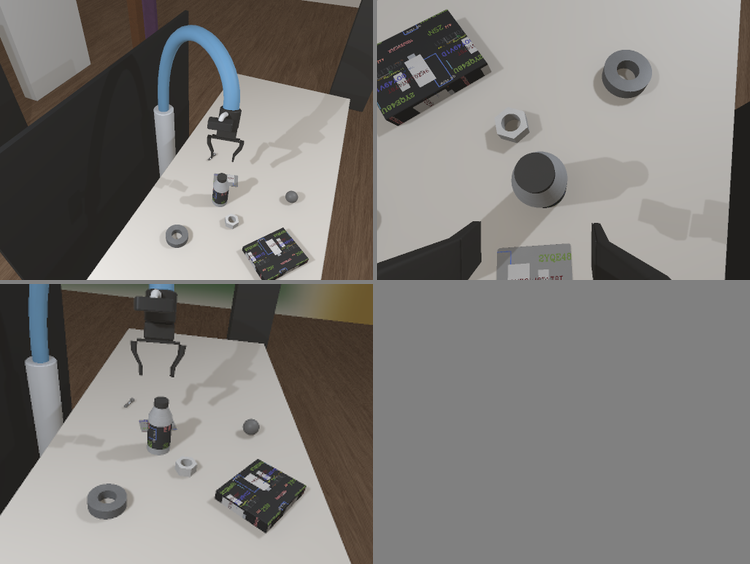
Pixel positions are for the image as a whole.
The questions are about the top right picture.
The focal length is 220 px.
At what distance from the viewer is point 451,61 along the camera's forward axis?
0.310m

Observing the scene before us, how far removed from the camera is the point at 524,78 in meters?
0.329

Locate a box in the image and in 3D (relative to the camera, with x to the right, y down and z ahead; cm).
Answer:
(421, 67), at (-19.0, -9.7, 30.7)

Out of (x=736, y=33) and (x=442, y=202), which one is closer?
(x=442, y=202)

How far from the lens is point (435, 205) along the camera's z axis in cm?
27.6

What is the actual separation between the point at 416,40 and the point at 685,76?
0.389m

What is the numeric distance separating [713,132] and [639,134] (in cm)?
10.5

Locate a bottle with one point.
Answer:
[539,179]

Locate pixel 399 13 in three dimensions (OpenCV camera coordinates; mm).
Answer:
(-256, -197, 363)

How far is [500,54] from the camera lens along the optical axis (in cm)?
34.1

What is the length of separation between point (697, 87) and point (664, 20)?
0.126 metres

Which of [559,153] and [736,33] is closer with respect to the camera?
[559,153]

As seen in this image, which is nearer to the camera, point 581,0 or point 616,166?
point 616,166

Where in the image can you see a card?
(534,272)

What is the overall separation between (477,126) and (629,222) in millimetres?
233

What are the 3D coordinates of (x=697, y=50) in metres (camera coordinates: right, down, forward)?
(0.209, -0.140, 0.345)

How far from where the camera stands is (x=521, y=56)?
0.340 metres

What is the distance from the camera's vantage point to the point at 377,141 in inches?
11.81

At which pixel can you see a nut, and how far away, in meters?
(508, 118), 0.299 meters

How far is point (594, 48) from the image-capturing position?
0.346 metres

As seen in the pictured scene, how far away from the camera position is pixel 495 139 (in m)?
0.301
